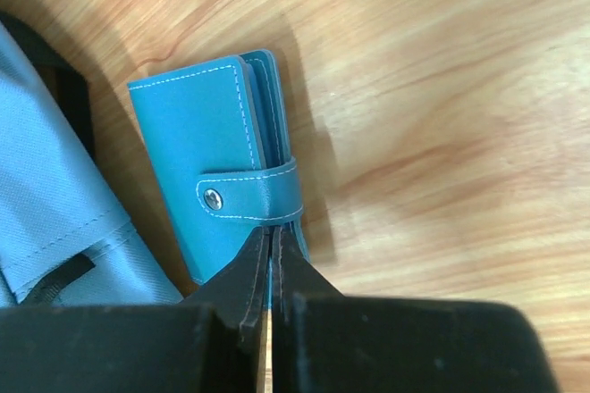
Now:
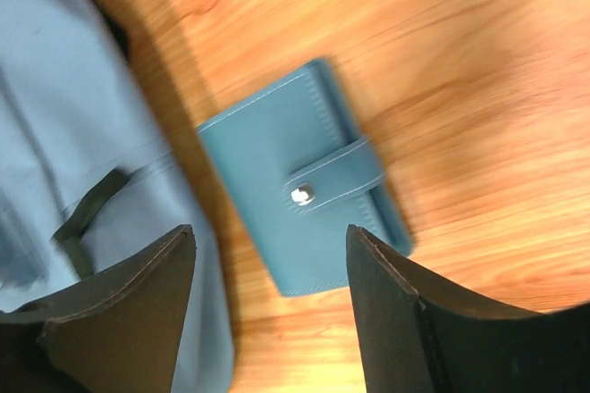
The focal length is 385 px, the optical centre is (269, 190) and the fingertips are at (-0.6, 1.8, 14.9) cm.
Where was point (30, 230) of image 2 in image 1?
out of view
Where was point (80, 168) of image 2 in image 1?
[26, 247]
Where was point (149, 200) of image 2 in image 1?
[109, 278]
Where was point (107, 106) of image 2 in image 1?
[53, 178]
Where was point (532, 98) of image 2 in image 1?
[531, 171]
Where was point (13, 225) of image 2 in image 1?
out of view
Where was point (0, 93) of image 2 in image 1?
out of view
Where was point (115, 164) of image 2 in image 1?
[68, 243]
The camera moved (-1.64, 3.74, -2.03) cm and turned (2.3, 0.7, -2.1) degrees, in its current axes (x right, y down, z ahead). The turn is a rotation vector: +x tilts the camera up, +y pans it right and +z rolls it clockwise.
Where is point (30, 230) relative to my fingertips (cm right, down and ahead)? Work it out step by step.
In image 1: out of view, so can't triangulate
Depth by eye ≈ 18.6 cm
Right of the camera ≈ -11.7 cm
Down from the camera ≈ 2.0 cm
From the fingertips = (right, down, depth) - fingertips = (-11.7, 2.0, 18.6) - (-0.6, 1.8, 14.9) = (-11.1, 0.2, 3.7) cm
Would closing now pinch that exact spot? no
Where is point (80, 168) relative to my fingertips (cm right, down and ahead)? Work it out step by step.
In image 1: (26, 247)
Lens distortion: small
With the camera's turn undone = (26, 247) rotated by (-2.3, -0.7, 2.1) degrees = (16, 254)
Disparity in y = 254 - 168 = 86 px
Pixels from centre = 254 - 190 = 64 px
Depth = (focal length * move down - pixels from centre * move ahead) / disparity = (385 * 3.74 - 64 * (-2.03)) / 86 = (1439.9 - (-129.92)) / 86 = 1569.82 / 86 = 18.3 cm
Right of the camera = (x - centre x) * depth / focal length = (80 - 269) * 18.3 / 385 = -9.0 cm
Down from the camera = (y - centre y) * depth / focal length = (168 - 190) * 18.3 / 385 = -1.0 cm
From the fingertips = (right, down, depth) - fingertips = (-9.0, -1.0, 18.3) - (-0.6, 1.8, 14.9) = (-8.4, -2.8, 3.4) cm
Would closing now pinch that exact spot? no
